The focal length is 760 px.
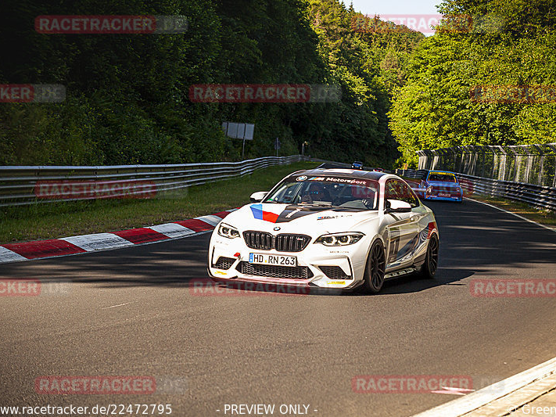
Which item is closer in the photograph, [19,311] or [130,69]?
[19,311]

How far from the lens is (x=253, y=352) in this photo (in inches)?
240

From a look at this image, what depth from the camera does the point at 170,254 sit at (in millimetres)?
12467

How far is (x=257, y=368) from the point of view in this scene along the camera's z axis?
219 inches

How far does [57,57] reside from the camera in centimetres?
2763

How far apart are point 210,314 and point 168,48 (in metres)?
32.5

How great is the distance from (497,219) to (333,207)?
52.6ft

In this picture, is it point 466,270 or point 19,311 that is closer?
point 19,311

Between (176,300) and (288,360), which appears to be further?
(176,300)

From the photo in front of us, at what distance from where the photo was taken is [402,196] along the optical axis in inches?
427

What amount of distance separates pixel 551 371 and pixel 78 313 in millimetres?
4338

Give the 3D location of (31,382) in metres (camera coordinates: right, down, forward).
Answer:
(-1.63, 1.15, 5.02)

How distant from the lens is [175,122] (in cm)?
3949

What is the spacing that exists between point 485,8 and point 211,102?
22878 mm

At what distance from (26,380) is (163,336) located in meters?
1.64

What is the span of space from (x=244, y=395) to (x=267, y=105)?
245 feet

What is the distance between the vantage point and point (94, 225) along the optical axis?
15220mm

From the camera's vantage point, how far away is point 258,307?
319 inches

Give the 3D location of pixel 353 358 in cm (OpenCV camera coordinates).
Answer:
(60, 118, 601)

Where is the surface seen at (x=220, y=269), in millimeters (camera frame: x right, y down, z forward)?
(-678, 724, 9053)

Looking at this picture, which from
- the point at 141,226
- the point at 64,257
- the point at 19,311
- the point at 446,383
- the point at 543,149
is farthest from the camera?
the point at 543,149

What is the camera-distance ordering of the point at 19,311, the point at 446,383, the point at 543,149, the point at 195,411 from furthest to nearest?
the point at 543,149 > the point at 19,311 > the point at 446,383 > the point at 195,411

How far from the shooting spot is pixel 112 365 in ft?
18.0
